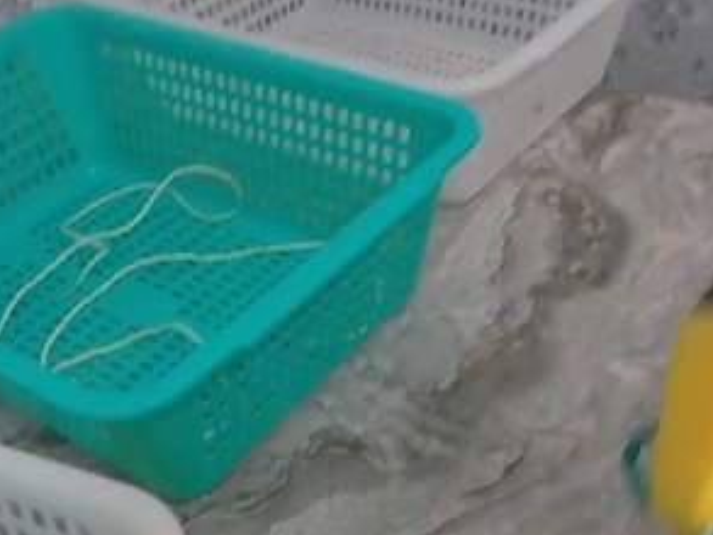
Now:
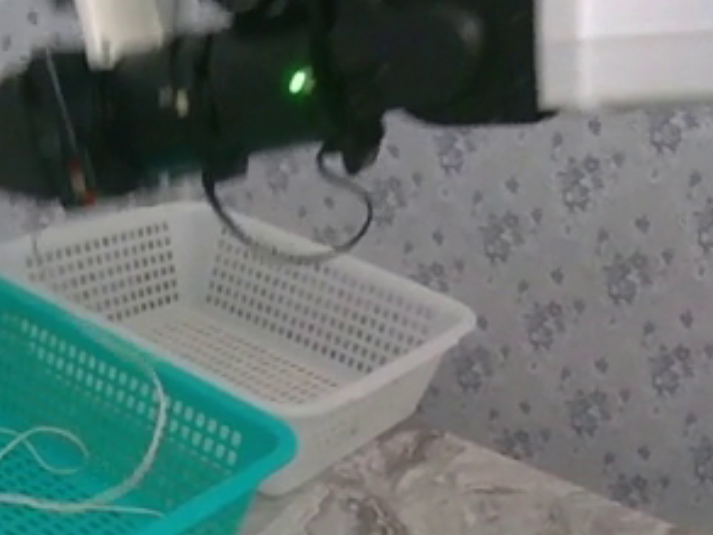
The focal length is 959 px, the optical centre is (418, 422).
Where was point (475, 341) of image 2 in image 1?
out of view
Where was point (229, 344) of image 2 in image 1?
[372, 43]
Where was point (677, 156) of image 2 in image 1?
out of view
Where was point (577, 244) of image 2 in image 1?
out of view
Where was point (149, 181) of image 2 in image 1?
moved
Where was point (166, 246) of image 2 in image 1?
out of view
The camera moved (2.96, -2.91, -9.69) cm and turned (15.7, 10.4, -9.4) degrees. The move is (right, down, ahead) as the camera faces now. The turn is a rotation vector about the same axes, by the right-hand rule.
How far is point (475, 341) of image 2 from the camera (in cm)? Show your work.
Match in image 1: out of view, so can't triangulate
Depth ≈ 88.1 cm
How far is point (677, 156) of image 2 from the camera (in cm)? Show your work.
Match in image 1: out of view, so can't triangulate
Depth ≈ 73.6 cm
